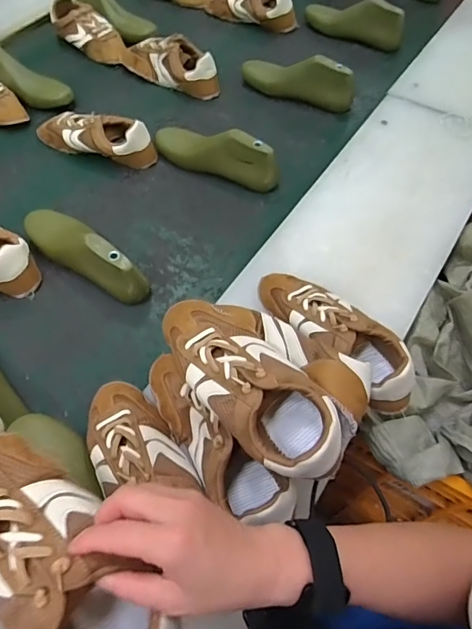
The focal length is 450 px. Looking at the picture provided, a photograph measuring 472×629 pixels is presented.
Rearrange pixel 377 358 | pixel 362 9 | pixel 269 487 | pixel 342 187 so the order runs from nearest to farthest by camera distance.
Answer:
pixel 269 487, pixel 377 358, pixel 342 187, pixel 362 9

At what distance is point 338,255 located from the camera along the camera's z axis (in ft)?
2.25

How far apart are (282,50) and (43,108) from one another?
587 mm

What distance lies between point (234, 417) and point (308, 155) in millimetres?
588

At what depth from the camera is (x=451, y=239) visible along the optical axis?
0.69 meters

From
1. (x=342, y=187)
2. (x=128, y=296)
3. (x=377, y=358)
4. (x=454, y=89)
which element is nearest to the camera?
(x=377, y=358)

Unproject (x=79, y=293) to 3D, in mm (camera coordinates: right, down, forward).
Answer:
(-240, -32, 689)

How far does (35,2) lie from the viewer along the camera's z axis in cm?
117.6

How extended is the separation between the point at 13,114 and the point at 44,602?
0.91 metres

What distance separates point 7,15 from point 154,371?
3.853 feet

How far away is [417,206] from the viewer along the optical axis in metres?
0.73

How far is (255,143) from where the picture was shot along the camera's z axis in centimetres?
75.2

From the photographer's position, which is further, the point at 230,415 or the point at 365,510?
the point at 365,510

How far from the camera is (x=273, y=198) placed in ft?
2.60

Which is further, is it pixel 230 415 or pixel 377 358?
pixel 377 358

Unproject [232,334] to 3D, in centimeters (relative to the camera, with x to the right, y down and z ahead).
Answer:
(-0.4, 2.1, 47.7)

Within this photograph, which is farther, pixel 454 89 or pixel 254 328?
pixel 454 89

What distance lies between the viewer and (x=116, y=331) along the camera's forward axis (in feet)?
2.16

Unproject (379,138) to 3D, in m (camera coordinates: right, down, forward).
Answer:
(0.262, -0.320, 0.815)

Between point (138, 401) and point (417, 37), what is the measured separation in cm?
107.6

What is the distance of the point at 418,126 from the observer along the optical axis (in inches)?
32.48

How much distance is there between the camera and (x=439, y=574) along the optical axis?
323mm

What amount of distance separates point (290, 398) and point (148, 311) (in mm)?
295
